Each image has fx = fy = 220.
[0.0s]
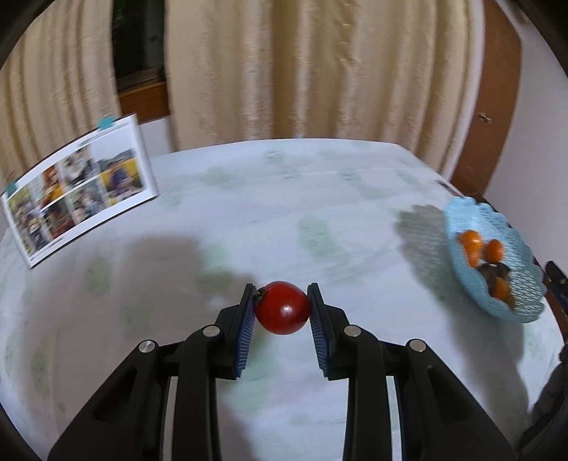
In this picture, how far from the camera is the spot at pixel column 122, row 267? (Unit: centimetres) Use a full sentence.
In camera coordinates, the spot at pixel column 122, row 267 has a depth of 20.7cm.
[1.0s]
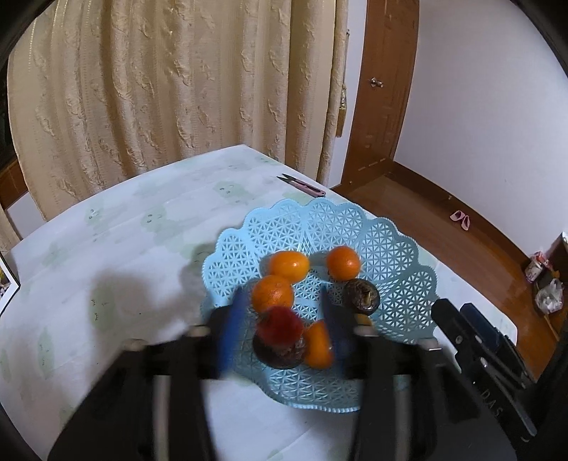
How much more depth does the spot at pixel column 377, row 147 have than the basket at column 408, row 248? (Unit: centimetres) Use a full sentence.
How much farther the spot at pixel column 377, row 147 is than the basket at column 408, row 248 from the camera: 149.7cm.
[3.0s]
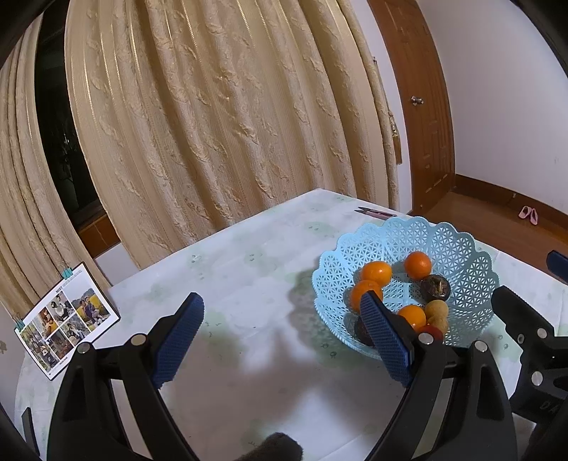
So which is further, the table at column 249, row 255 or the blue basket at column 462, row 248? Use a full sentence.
Ranking the table at column 249, row 255 and the blue basket at column 462, row 248 by depth, the farther comes out as the table.
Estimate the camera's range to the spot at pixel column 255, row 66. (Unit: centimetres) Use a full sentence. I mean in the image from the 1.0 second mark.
From where the picture was taken, the spot at pixel column 255, row 66 is about 55.6cm away.
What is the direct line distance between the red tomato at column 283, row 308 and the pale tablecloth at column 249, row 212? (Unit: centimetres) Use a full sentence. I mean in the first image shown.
The distance from the red tomato at column 283, row 308 to the pale tablecloth at column 249, row 212 is 19.3cm.
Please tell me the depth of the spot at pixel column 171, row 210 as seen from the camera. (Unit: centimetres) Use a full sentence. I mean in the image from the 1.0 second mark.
From the lens, the spot at pixel column 171, row 210 is about 31.0cm away.
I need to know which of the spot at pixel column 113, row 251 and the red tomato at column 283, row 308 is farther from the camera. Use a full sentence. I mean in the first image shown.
Comparing the red tomato at column 283, row 308 and the spot at pixel column 113, row 251, the more distant object is the spot at pixel column 113, row 251.
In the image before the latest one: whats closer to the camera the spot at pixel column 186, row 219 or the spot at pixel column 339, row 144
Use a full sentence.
Checking the spot at pixel column 186, row 219 against the spot at pixel column 339, row 144, the one with less depth is the spot at pixel column 186, row 219.
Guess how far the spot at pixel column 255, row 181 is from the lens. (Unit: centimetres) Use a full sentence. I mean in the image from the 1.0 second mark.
From the look of it, the spot at pixel column 255, row 181 is 38.3cm from the camera.
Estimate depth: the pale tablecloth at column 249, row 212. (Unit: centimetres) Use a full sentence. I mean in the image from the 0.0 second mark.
The pale tablecloth at column 249, row 212 has a depth from the camera of 28.1cm.
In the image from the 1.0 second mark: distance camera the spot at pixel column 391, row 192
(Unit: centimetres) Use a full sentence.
The distance between the camera and the spot at pixel column 391, row 192 comes out to 193.3cm.
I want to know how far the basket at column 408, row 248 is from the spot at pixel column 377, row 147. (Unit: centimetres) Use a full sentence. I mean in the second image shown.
The straight-line distance between the basket at column 408, row 248 and the spot at pixel column 377, row 147 is 183.5cm.
